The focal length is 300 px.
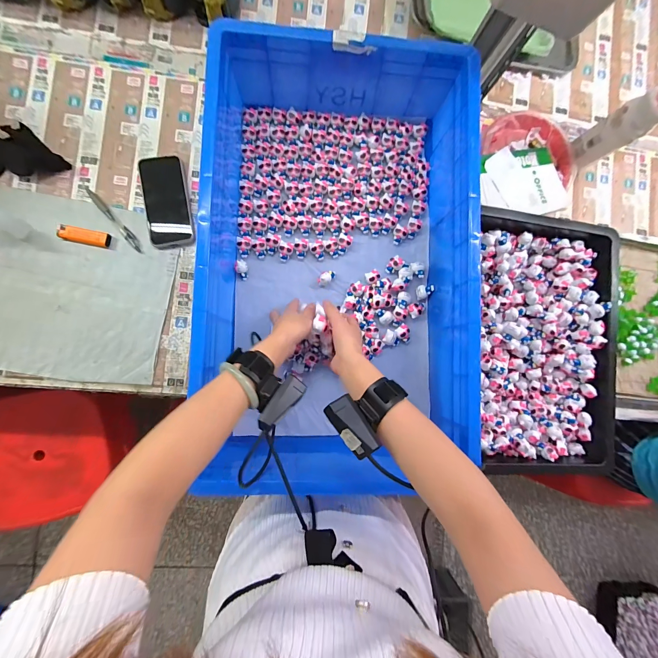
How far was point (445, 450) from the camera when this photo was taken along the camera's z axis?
1.038 ft

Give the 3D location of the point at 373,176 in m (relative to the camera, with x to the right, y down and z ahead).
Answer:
(0.084, -0.287, 0.568)

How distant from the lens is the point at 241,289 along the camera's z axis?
1.795 ft

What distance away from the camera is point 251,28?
1.441 ft

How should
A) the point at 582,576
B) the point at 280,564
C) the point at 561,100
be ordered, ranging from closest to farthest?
the point at 280,564, the point at 561,100, the point at 582,576

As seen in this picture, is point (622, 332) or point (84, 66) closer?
point (84, 66)

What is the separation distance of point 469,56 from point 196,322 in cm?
56.4

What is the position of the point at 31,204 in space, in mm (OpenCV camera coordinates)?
(-519, -217, 528)

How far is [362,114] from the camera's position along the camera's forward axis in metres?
0.569

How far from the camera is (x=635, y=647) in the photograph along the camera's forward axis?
56.96 inches

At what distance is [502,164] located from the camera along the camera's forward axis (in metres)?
0.605

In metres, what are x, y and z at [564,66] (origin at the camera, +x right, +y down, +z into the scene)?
(0.526, -0.586, 0.675)

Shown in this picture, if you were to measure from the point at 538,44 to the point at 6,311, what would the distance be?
1.168 meters

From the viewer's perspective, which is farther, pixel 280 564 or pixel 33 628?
pixel 280 564

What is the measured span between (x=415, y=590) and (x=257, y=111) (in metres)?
0.781

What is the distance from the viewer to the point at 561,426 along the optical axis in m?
0.554

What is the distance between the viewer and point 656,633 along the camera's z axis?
4.763 feet

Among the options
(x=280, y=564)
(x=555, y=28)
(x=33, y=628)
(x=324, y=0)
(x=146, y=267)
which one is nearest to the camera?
(x=33, y=628)

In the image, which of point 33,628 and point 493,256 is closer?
point 33,628

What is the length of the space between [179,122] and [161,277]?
0.986 feet

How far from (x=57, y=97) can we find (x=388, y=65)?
599 millimetres

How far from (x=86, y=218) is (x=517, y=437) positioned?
864mm

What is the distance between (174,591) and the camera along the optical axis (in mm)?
1226
